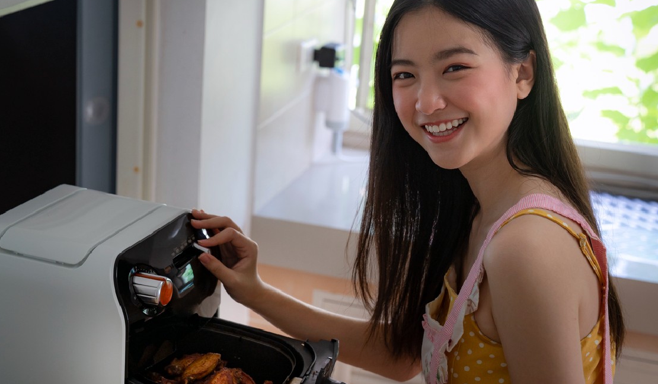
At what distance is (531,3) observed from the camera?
1.02 metres

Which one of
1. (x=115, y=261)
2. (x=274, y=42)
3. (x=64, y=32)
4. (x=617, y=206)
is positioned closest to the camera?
(x=115, y=261)

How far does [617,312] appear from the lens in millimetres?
1147

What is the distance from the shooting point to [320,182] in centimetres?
216

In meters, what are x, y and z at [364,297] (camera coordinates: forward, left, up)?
(1.28, -0.06, -0.19)

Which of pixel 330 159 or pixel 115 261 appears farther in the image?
pixel 330 159

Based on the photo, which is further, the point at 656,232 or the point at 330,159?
the point at 330,159

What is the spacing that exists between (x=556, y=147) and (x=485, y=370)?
13.5 inches

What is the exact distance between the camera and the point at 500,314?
935 mm

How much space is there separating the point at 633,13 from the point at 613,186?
1.71 ft

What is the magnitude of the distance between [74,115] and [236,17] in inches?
17.0

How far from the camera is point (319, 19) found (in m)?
2.19

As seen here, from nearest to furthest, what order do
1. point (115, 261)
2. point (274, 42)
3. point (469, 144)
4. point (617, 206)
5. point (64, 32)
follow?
point (115, 261) < point (469, 144) < point (64, 32) < point (274, 42) < point (617, 206)

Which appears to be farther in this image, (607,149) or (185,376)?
(607,149)

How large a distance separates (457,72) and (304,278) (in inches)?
39.4

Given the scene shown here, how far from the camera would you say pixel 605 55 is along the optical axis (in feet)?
7.19

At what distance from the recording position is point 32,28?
118cm

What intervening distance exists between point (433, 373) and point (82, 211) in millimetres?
562

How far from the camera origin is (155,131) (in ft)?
4.71

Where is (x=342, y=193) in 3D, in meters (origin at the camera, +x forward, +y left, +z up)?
(2.07, -0.04, 0.00)

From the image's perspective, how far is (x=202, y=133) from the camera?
143 cm

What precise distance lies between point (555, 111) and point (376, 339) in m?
0.51

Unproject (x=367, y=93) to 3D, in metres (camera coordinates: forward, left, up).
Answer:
(2.07, -0.11, 0.28)
